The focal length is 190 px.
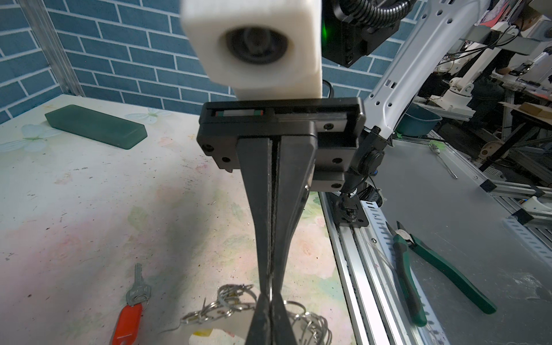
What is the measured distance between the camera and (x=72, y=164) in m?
0.38

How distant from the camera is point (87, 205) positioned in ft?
1.06

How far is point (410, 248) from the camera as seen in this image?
0.36m

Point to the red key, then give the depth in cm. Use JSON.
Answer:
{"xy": [128, 316], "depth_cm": 22.6}

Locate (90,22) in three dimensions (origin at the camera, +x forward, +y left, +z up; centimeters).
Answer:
(49.3, 44.8, 39.5)

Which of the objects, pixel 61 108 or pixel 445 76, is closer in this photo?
pixel 61 108

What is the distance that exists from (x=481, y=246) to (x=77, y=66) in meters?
1.10

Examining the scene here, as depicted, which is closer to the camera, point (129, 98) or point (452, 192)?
point (452, 192)

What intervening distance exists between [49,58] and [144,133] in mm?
357

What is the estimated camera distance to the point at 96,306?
0.23 meters

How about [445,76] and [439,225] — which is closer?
[439,225]

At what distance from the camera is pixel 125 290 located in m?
0.25

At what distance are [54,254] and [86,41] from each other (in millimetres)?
552

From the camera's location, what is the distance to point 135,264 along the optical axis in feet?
0.89

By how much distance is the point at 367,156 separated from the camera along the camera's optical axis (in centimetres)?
33.3

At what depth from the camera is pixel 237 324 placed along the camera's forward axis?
0.24 m

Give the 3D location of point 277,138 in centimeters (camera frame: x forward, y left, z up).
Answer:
(10.3, -0.5, 2.5)

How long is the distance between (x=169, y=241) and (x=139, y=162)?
207 millimetres
